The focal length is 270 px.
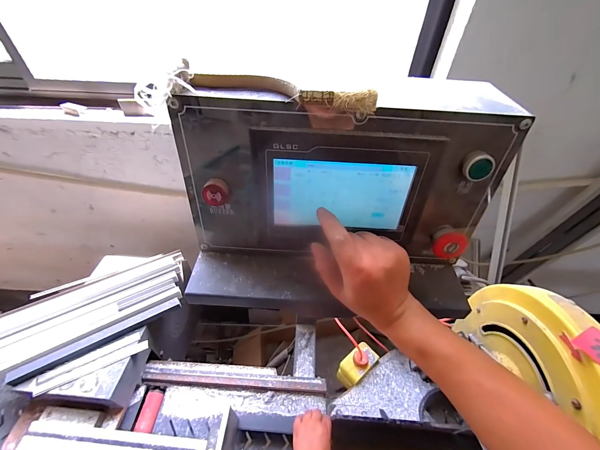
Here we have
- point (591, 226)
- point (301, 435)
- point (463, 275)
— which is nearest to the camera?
point (301, 435)

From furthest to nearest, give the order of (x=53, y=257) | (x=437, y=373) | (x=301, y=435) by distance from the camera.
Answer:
(x=53, y=257)
(x=301, y=435)
(x=437, y=373)

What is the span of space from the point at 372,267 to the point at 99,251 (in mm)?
1245

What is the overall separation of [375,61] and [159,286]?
837mm

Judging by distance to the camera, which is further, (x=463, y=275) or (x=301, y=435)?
(x=463, y=275)

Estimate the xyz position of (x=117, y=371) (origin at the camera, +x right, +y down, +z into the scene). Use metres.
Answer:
(-0.409, 0.329, 0.612)

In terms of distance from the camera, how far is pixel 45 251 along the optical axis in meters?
1.144

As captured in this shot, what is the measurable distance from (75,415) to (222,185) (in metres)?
0.670

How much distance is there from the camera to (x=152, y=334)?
75.3 centimetres

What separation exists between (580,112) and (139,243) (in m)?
1.470

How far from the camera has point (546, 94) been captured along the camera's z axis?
676mm

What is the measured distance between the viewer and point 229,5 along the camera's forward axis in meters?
0.777

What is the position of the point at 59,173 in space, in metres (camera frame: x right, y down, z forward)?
(-0.747, -0.160, 0.846)

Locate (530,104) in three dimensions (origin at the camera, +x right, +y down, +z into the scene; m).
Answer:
(0.605, -0.317, 0.714)

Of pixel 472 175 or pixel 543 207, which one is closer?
pixel 472 175

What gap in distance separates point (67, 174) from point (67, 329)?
0.477 m

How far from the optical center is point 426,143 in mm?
272

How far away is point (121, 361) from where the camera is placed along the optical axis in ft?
2.053

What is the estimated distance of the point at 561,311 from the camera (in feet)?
1.226

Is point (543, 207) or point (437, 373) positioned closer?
point (437, 373)

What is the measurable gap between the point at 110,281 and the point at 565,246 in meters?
1.395

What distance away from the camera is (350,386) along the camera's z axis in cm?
73.3

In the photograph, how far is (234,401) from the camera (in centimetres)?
67.3
